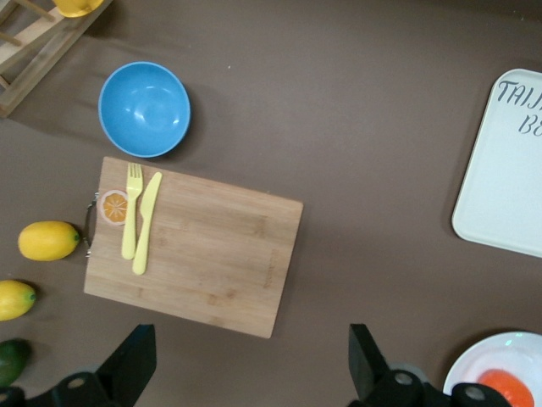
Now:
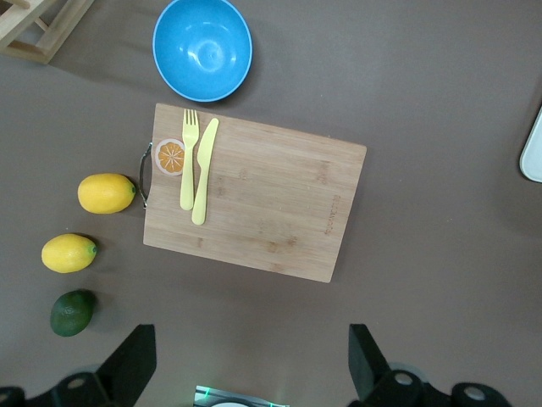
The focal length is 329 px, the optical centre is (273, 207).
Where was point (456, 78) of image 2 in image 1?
[385, 141]
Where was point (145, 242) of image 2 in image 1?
[86, 291]
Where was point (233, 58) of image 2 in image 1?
[175, 119]
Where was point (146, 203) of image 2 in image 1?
[89, 251]
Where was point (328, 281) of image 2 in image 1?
[268, 336]
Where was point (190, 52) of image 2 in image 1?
[136, 113]
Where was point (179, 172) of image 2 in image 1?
[122, 222]
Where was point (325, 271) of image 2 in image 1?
[265, 326]
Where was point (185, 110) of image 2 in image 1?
[130, 164]
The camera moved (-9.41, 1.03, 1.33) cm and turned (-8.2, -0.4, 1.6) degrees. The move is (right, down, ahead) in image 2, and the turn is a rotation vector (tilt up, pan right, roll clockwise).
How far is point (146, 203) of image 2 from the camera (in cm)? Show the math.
Match in image 1: (89, 251)
Lens distortion: small
Corrected for the turn = (89, 251) rotated by (8.2, 0.4, -1.6) degrees = (94, 209)
Parallax in x = 94 - 146 = -52 px
Pixels from centre = 94 - 273 = -179 px
Depth = (focal length × move right - pixels from centre × move ahead) / parallax = (329 × (-9.41) - (-179) × 1.33) / (-52) = (-3095.89 - (-238.07)) / (-52) = -2857.82 / (-52) = 55.0 cm
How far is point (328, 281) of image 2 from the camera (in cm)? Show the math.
Match in image 1: (268, 336)
Lens distortion: small
Corrected for the turn = (268, 336) rotated by (8.2, 0.4, -1.6) degrees = (273, 284)
Parallax in x = 273 - 328 = -55 px
Pixels from centre = 273 - 273 = 0 px
Depth = (focal length × move right - pixels from centre × move ahead) / parallax = (329 × (-9.41) - 0 × 1.33) / (-55) = (-3095.89 - 0) / (-55) = -3095.89 / (-55) = 56.3 cm
